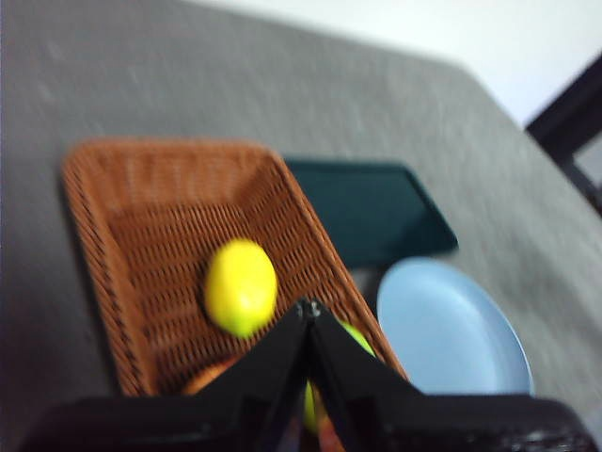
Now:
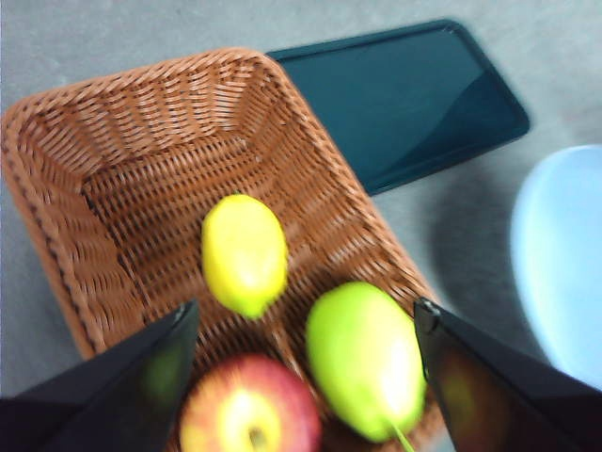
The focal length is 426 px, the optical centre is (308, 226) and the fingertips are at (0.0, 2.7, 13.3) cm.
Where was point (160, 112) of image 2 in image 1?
[185, 176]
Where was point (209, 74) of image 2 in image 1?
[230, 158]
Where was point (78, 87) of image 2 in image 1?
[133, 146]
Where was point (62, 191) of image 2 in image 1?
[102, 217]
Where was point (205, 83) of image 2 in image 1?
[225, 163]
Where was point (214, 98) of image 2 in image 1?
[228, 175]
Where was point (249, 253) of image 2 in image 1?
[250, 281]
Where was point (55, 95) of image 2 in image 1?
[116, 148]
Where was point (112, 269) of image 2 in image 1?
[127, 283]
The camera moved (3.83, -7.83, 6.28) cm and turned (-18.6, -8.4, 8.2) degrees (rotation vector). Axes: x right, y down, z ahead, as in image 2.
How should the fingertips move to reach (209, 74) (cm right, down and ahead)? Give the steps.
Same point in image 1: (230, 158)
Lens distortion: small
Corrected for the turn = (230, 158) rotated by (18.6, 8.4, -8.2) degrees = (268, 15)
Disparity in x = 268 - 209 = 59 px
Pixels from centre = 268 - 308 = -40 px
Depth = (focal length * move right - pixels from centre * move ahead) / disparity = (426 * 3.83 - (-40) * 6.28) / 59 = (1631.58 - (-251.2)) / 59 = 1882.78 / 59 = 31.9 cm
Right of the camera = (x - centre x) * depth / focal length = (209 - 308) * 31.9 / 426 = -7.4 cm
Down from the camera = (y - centre y) * depth / focal length = (74 - 226) * 31.9 / 426 = -11.4 cm
Offset = (right, down, depth) - fingertips = (-7.4, -11.4, 31.9) - (0.0, 2.7, 13.3) = (-7.4, -14.1, 18.6) cm
Between the fingers? no
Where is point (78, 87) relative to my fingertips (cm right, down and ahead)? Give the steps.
Same point in image 1: (133, 146)
Lens distortion: small
Corrected for the turn = (133, 146) rotated by (18.6, 8.4, -8.2) degrees = (167, 21)
Disparity in x = 167 - 78 = 89 px
Pixels from centre = 167 - 308 = -141 px
Depth = (focal length * move right - pixels from centre * move ahead) / disparity = (426 * 3.83 - (-141) * 6.28) / 89 = (1631.58 - (-885.48)) / 89 = 2517.06 / 89 = 28.3 cm
Right of the camera ≈ -15.1 cm
Down from the camera ≈ -9.2 cm
Offset = (right, down, depth) - fingertips = (-15.1, -9.2, 28.3) - (0.0, 2.7, 13.3) = (-15.1, -11.9, 15.0) cm
Between the fingers? no
